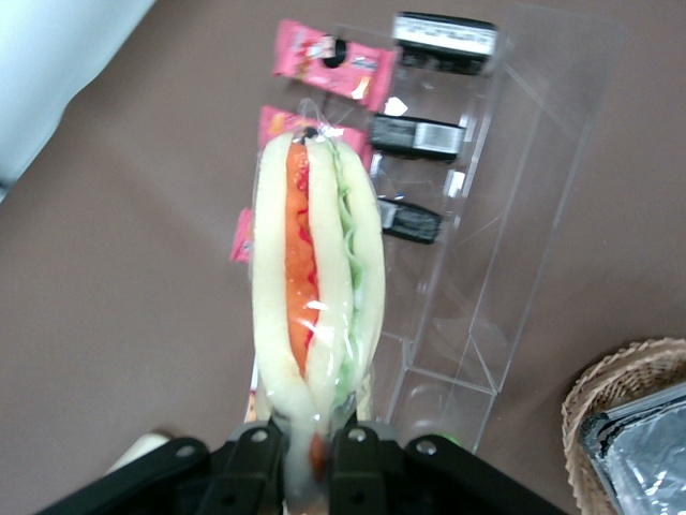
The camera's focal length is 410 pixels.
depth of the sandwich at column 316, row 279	13.1 centimeters
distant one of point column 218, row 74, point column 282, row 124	point column 218, row 74
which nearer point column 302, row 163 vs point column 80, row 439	point column 302, row 163
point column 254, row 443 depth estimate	10.6 centimeters
